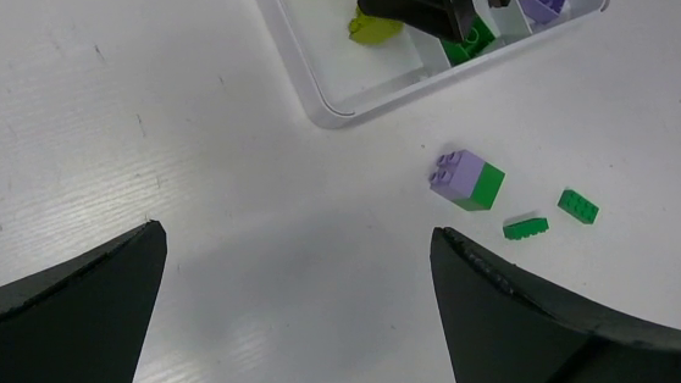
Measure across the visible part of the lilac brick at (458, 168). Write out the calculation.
Actual span ≈ 4.0 cm
Endpoints: (445, 198), (467, 150)
Apparent span = √((467 - 445)² + (198 - 150)²) = 53 px
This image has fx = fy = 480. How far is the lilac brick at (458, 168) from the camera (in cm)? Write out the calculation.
Depth = focal length × actual span / apparent span = 480 × 4.0 / 53 = 36.2 cm
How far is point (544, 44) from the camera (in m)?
0.419
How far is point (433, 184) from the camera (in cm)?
37.3
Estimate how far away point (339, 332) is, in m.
0.353
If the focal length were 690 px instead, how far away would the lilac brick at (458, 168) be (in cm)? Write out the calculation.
Depth = focal length × actual span / apparent span = 690 × 4.0 / 53 = 52.1 cm
